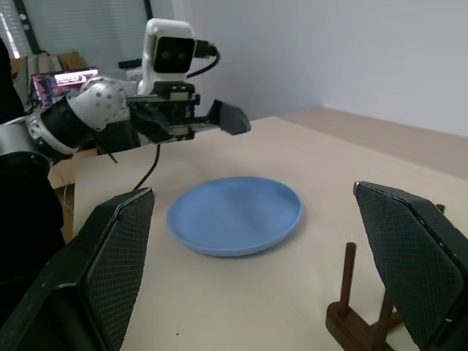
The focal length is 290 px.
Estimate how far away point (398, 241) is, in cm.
7.6
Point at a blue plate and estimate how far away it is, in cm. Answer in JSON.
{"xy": [238, 216], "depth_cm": 41.5}
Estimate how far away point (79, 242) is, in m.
0.064
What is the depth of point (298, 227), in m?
0.386
